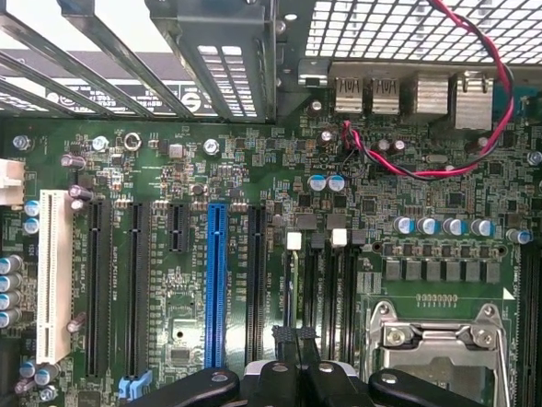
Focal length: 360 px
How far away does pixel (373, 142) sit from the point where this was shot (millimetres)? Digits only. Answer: 193
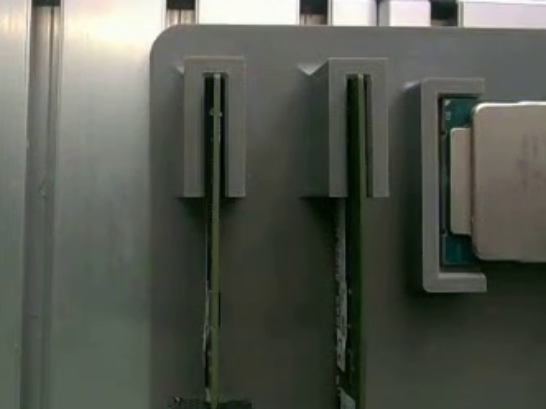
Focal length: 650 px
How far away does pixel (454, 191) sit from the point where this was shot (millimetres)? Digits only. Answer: 182
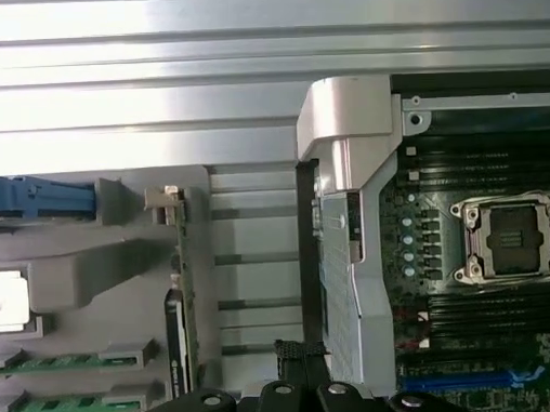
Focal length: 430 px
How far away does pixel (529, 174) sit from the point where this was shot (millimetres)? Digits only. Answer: 361
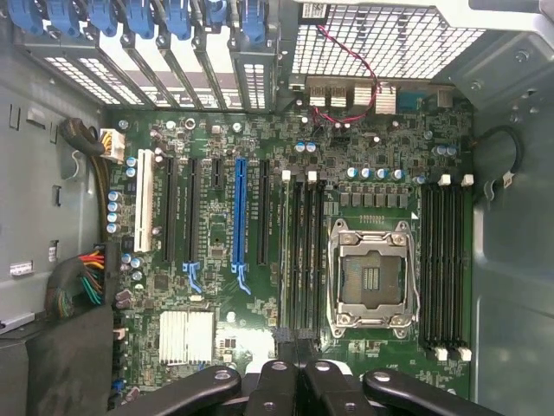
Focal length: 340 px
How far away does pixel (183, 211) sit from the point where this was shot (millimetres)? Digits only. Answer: 303
